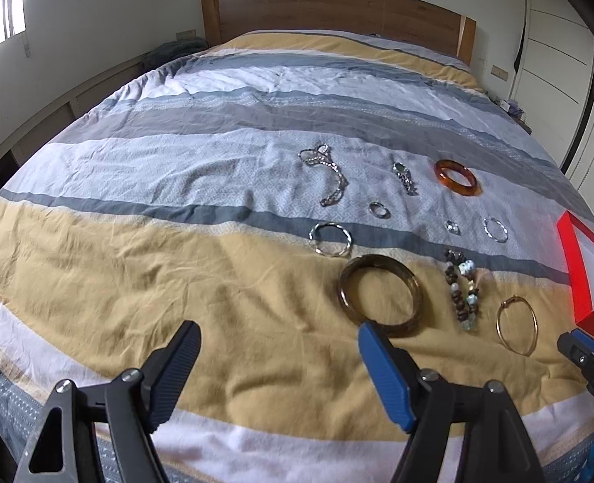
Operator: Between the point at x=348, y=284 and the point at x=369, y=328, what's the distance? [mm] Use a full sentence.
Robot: Taking depth into account, the point at x=348, y=284 and the point at x=369, y=328 are 97 mm apart.
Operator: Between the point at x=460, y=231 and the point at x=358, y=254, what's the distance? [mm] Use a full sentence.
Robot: Taking depth into account, the point at x=460, y=231 and the point at x=358, y=254 are 143 mm apart.
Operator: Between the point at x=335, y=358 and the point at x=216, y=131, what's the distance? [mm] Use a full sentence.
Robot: Taking depth into account, the point at x=335, y=358 and the point at x=216, y=131 are 381 mm apart.
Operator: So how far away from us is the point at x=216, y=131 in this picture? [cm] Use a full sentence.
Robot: The distance between the lens and the point at x=216, y=131 is 38.3 cm.
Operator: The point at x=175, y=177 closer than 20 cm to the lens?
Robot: No.
